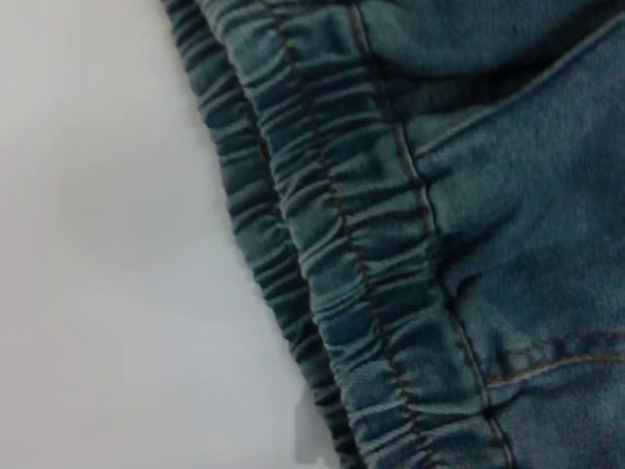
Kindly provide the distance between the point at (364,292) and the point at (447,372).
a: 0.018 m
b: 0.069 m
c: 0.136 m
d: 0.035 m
d
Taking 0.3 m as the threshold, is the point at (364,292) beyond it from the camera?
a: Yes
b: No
b
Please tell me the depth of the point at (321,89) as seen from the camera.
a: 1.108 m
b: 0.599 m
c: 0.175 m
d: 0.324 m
c
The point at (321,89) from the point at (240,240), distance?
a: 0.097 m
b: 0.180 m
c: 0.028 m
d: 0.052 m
d
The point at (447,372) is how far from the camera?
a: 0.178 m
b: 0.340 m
a
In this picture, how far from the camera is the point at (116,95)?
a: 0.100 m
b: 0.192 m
b
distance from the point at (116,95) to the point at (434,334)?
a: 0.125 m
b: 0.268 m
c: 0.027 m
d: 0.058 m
a
